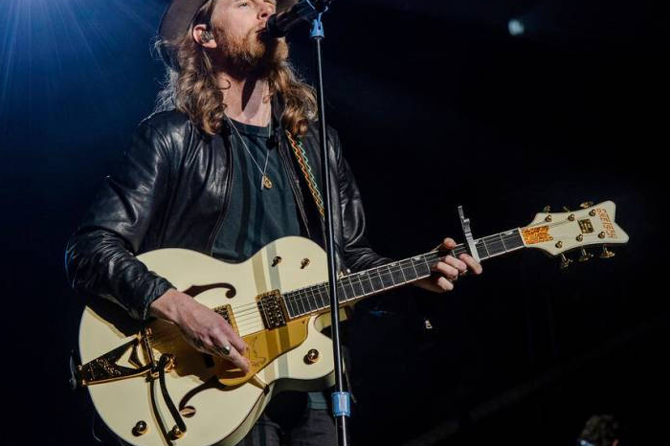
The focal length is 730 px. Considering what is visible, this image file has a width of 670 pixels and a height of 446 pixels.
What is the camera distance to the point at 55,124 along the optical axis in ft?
17.3

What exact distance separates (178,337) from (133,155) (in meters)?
0.78

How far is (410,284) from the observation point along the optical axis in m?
2.86

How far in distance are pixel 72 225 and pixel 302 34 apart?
7.45ft

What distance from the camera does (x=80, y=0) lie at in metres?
4.99

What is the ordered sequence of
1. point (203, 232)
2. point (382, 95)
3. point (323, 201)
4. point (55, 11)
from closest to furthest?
point (323, 201) → point (203, 232) → point (55, 11) → point (382, 95)

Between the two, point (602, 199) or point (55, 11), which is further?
point (602, 199)

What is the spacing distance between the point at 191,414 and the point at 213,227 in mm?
727

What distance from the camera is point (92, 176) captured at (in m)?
5.39

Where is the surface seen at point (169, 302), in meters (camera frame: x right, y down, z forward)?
(-0.53, 0.26, 2.32)

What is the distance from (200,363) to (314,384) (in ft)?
1.28

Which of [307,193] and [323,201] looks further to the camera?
[307,193]

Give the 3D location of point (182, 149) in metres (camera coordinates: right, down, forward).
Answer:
(-0.61, -0.29, 2.87)

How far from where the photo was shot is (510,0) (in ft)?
18.9

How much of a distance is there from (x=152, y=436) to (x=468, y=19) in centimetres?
454

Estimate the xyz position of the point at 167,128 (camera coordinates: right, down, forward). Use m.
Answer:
(-0.67, -0.38, 2.89)

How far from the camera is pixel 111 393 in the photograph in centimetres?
236

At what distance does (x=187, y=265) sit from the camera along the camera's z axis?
2.57 meters

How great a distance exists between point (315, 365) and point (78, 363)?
2.61 feet

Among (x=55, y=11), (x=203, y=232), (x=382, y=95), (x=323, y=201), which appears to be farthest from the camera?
(x=382, y=95)

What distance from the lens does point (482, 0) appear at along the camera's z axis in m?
5.75

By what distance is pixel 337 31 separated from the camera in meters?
5.76

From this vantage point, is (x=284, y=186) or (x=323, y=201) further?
(x=284, y=186)
